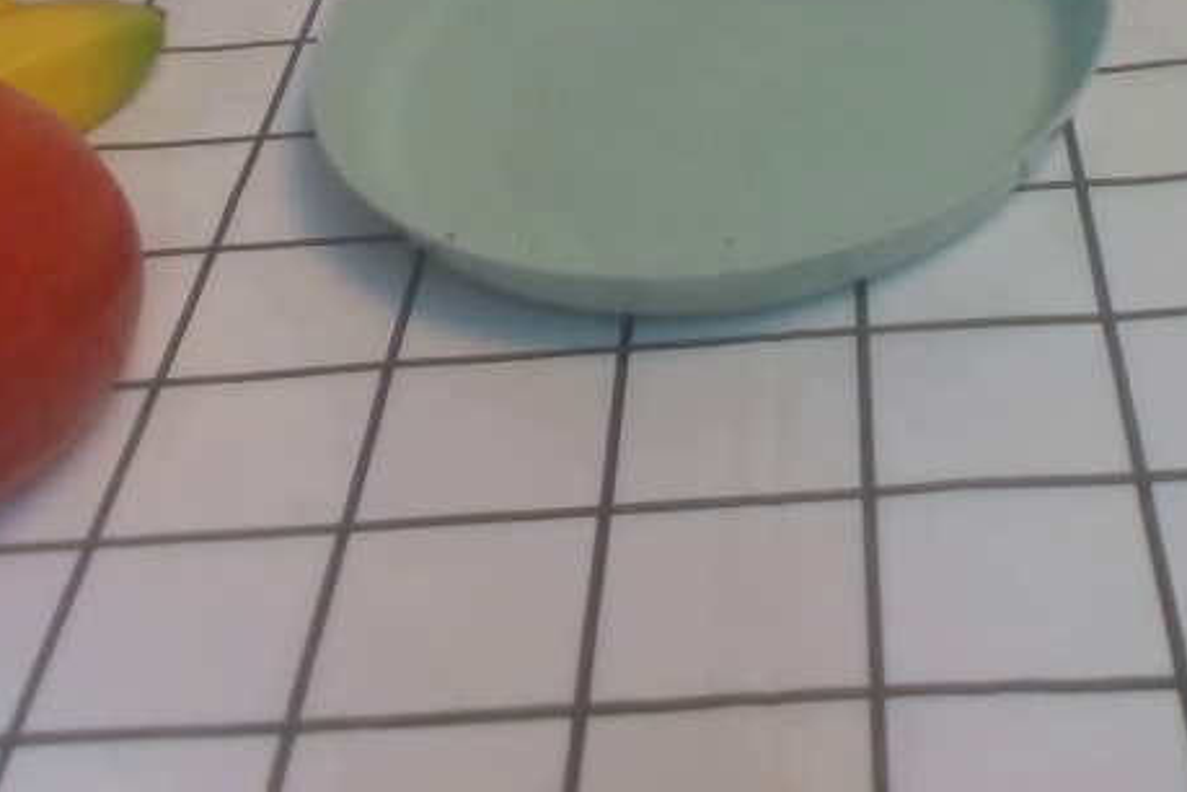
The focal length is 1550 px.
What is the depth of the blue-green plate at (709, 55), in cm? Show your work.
Real span ≈ 18.1 cm
Edges: (310, 95), (1104, 31)
Span in pixels = √((1104 - 310)² + (95 - 31)²) = 797 px
Depth = focal length × real span / span in pixels = 1550 × 18.1 / 797 = 35.2 cm
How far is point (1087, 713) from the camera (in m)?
0.24
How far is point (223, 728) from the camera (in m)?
0.26
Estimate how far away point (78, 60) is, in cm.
37.3
